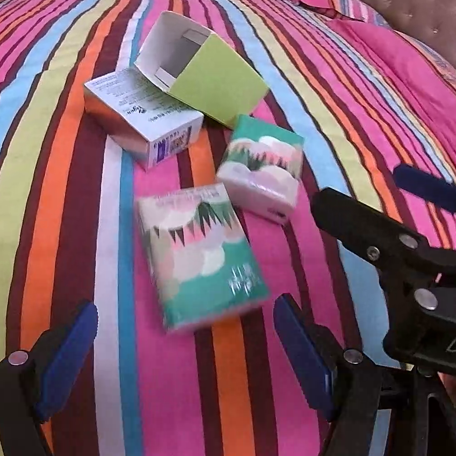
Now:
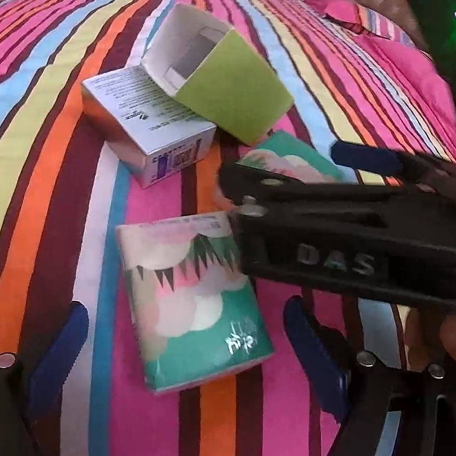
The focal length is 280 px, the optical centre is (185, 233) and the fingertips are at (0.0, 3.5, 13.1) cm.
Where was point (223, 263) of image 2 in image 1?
[223, 222]
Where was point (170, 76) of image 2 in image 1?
[160, 74]
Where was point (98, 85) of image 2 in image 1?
[99, 86]
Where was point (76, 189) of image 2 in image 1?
[87, 176]
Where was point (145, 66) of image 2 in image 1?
[138, 67]
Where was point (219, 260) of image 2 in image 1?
[220, 220]
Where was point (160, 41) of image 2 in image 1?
[149, 46]
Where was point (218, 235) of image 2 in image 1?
[218, 201]
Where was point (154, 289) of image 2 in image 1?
[168, 245]
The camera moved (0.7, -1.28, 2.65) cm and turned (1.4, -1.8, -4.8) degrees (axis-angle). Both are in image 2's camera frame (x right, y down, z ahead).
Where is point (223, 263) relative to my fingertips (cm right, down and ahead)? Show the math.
Same point in image 1: (223, 222)
Lens distortion: small
With the camera's turn undone = (223, 222) rotated by (-1.4, 1.8, 4.8) degrees = (232, 232)
Parallax in y = 232 - 263 = -31 px
Pixels from centre = 232 - 233 = -1 px
Depth = (focal length * move down - pixels from centre * move ahead) / parallax = (280 * (-1.28) - (-1) * 2.65) / (-31) = (-358.4 - (-2.65)) / (-31) = -355.75 / (-31) = 11.5 cm
Right of the camera = (x - centre x) * depth / focal length = (223 - 185) * 11.5 / 280 = 1.6 cm
Down from the camera = (y - centre y) * depth / focal length = (263 - 233) * 11.5 / 280 = 1.2 cm
Offset = (right, down, depth) - fingertips = (1.6, 1.2, 11.5) - (0.0, 3.5, 13.1) = (1.6, -2.3, -1.6) cm
Between the fingers? no
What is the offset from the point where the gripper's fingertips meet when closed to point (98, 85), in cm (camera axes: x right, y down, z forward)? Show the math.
Same point in image 1: (99, 86)
Lens distortion: noticeable, but triangulation still works here
With the camera's turn undone = (99, 86) rotated by (-1.4, 1.8, 4.8) degrees = (122, 90)
Parallax in x = 122 - 98 = 24 px
Pixels from centre = 122 - 185 = -63 px
Depth = (focal length * move right - pixels from centre * move ahead) / parallax = (280 * 0.7 - (-63) * 2.65) / 24 = (196 - (-166.95)) / 24 = 362.95 / 24 = 15.1 cm
Right of the camera ~ -5.4 cm
Down from the camera ~ -9.2 cm
Offset = (right, down, depth) - fingertips = (-5.4, -9.2, 15.1) - (0.0, 3.5, 13.1) = (-5.4, -12.7, 2.0) cm
Between the fingers? no
